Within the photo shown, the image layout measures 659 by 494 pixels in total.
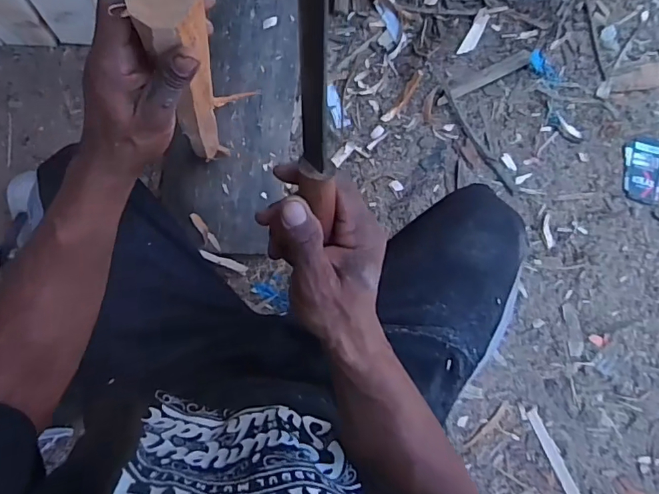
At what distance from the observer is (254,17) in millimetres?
736

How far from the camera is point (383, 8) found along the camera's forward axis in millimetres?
885

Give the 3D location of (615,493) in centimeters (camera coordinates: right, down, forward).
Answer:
(45.3, 39.2, 89.8)

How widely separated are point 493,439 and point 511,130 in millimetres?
529

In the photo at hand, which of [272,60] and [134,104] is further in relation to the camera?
[272,60]

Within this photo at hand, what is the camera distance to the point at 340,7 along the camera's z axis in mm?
859

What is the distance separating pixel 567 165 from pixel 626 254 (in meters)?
0.179

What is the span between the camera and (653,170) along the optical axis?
92.8 centimetres

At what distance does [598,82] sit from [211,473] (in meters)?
0.927

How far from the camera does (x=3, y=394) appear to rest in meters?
0.330

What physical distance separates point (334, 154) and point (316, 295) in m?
0.600

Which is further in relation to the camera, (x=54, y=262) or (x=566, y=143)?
(x=566, y=143)

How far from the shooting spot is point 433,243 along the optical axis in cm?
58.0

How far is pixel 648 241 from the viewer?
92.6 cm

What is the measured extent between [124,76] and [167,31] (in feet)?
0.170

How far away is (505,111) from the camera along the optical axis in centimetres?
90.8

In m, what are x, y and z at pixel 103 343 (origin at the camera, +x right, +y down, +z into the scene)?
(-0.261, 0.108, 0.543)

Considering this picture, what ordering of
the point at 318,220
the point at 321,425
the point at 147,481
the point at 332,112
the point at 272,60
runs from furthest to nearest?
the point at 332,112, the point at 272,60, the point at 321,425, the point at 147,481, the point at 318,220

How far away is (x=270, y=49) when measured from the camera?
0.746m

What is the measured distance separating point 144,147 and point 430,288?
0.362m

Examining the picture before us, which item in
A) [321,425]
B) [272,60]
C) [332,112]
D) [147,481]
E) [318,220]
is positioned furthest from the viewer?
[332,112]

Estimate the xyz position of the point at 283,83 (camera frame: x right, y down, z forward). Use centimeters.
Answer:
(-7.7, -26.7, 76.0)

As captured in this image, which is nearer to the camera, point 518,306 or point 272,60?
point 272,60
